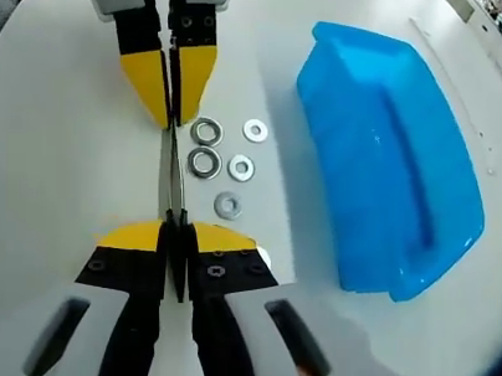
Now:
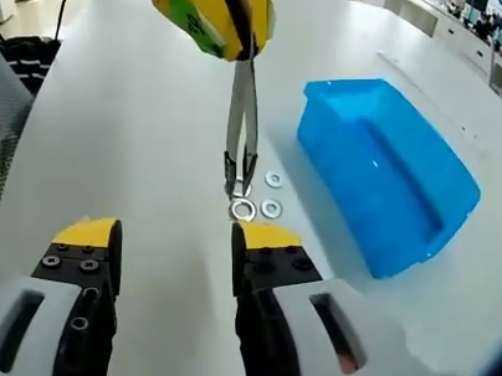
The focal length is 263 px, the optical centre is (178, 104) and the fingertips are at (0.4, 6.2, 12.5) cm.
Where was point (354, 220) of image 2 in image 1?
[338, 211]
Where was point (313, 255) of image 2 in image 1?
[272, 253]
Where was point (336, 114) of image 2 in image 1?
[347, 70]
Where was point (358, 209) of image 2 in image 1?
[346, 198]
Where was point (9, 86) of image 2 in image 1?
out of view
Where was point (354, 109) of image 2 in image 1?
[371, 71]
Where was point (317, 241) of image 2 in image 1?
[287, 223]
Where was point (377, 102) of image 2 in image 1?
[399, 70]
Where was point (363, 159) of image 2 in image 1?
[368, 134]
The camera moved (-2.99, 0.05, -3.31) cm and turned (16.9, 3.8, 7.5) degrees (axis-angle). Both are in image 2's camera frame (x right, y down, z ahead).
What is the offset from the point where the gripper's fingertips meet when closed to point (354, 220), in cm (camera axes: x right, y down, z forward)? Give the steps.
Match in image 1: (338, 211)
Lens distortion: too large to triangulate
Estimated depth ~ 14.1 cm
Right of the camera ~ 12.4 cm
Down from the camera ~ 8.2 cm
Offset = (right, down, depth) - fingertips = (12.4, 8.2, 14.1) - (0.4, 6.2, 12.5) = (12.0, 2.0, 1.6) cm
Would closing now pinch that exact spot? no
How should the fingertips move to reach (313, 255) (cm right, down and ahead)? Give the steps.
Match in image 1: (272, 253)
Lens distortion: too large to triangulate
Estimated depth ~ 13.3 cm
Right of the camera ~ 8.7 cm
Down from the camera ~ 9.7 cm
Offset = (right, down, depth) - fingertips = (8.7, 9.7, 13.3) - (0.4, 6.2, 12.5) = (8.3, 3.5, 0.8) cm
Would closing now pinch that exact spot? no
